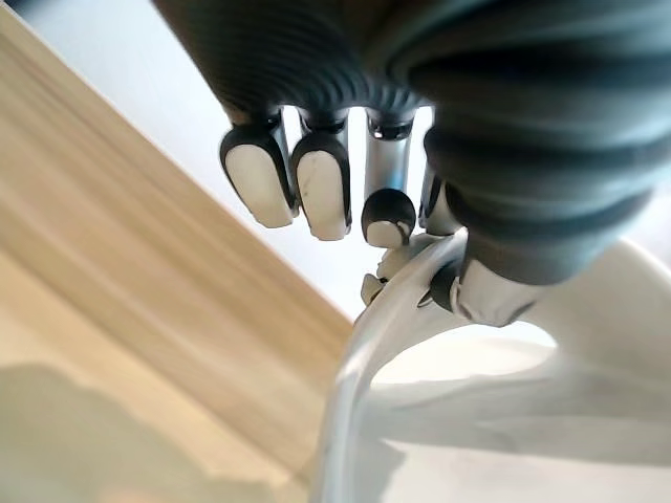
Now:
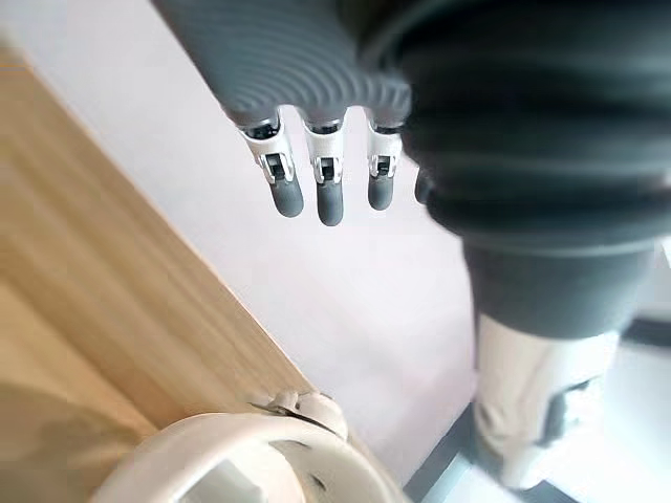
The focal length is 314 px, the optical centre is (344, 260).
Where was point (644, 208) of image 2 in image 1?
on the gripper
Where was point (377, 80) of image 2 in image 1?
on the gripper
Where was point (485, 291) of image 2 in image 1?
on the gripper
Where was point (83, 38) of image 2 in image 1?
[195, 100]
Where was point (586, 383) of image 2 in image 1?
on the gripper
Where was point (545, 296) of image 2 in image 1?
on the gripper
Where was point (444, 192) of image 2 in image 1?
on the gripper
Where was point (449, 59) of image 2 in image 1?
on the gripper
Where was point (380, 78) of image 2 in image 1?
on the gripper
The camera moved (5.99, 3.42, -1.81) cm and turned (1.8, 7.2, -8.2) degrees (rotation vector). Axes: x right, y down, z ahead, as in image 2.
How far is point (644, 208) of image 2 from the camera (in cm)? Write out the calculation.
Match in image 1: it moves with the camera, so can't triangulate
Depth by eye ≈ 4.7 cm
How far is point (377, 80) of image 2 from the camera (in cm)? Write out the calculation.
Match in image 1: it moves with the camera, so can't triangulate
Depth by eye ≈ 6.7 cm
